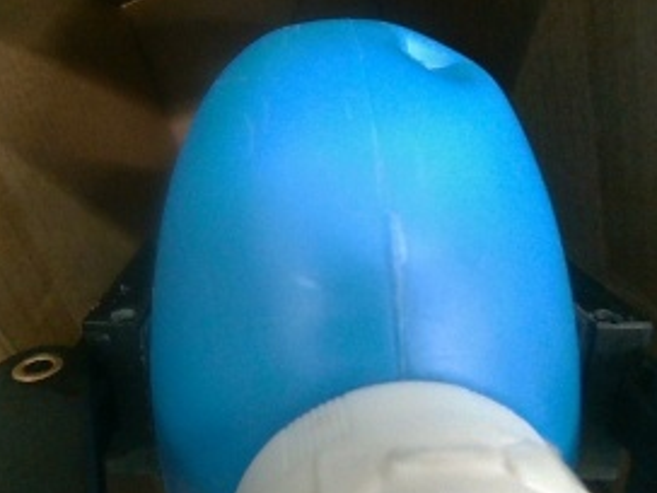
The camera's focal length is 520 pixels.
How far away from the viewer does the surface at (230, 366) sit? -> 2.6 inches, roughly.
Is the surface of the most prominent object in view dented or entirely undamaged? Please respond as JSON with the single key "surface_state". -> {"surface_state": "dented"}
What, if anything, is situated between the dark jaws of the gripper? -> A blue plastic bottle with a white cap is situated between the jaws.
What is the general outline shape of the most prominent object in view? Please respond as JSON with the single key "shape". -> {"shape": "oval"}
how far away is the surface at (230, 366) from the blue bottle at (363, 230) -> They're about 0.9 inches apart.
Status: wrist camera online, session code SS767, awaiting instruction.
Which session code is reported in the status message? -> The reported session code is SS767.
